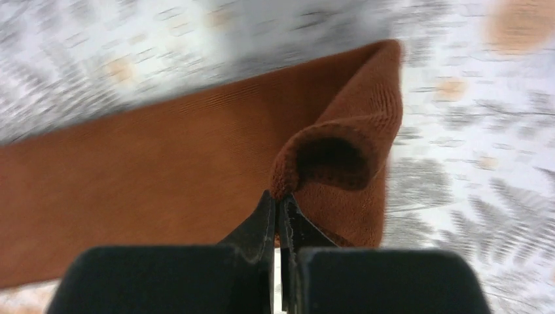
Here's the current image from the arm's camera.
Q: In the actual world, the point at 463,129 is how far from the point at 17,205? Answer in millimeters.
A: approximately 364 millimeters
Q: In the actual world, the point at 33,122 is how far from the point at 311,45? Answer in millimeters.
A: approximately 213 millimeters
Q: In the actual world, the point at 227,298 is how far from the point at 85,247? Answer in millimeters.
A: approximately 294 millimeters
